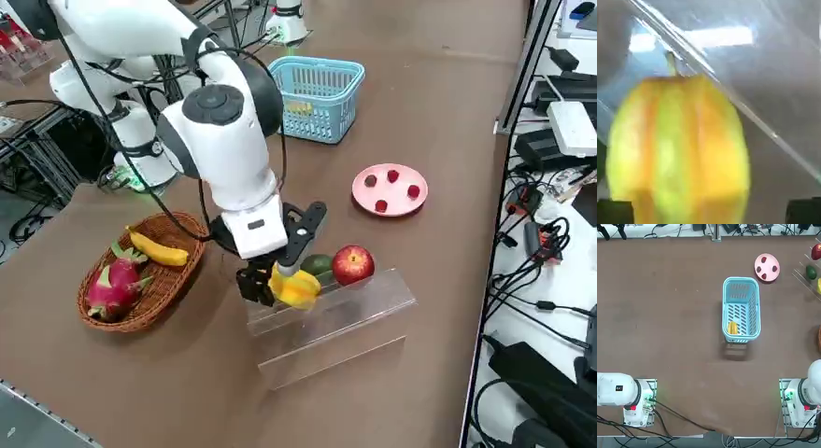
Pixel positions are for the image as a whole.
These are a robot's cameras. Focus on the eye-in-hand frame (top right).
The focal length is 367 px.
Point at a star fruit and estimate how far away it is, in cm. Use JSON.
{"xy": [678, 170], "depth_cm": 16.8}
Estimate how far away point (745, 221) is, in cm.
32.4
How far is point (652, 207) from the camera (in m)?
0.171
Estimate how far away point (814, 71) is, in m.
0.311
